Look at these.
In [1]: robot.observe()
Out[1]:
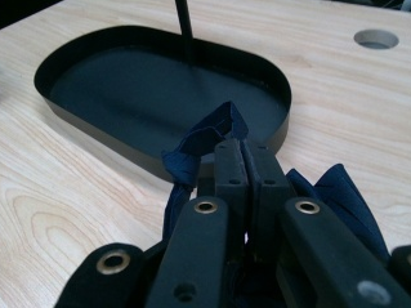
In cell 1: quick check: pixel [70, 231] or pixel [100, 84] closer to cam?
Pixel [70, 231].

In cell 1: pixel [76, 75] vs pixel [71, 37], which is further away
Pixel [71, 37].

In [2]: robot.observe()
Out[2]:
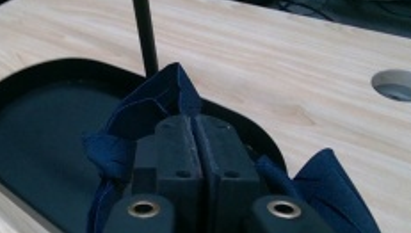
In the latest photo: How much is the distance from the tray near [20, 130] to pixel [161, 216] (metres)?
0.328 metres.

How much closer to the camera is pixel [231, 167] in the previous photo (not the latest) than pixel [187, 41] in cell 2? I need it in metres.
0.367 metres.

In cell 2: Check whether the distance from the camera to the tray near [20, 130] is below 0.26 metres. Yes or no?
No.

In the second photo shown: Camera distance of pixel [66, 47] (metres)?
0.467 metres.

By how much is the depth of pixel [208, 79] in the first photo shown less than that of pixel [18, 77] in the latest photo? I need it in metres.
0.065 metres.

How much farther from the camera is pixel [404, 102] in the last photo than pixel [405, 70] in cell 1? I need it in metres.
0.088 metres.

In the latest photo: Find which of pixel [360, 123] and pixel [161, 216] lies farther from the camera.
Pixel [360, 123].

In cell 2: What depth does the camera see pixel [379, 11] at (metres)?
1.776 metres.

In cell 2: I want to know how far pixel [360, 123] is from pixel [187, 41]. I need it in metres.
0.212 metres.

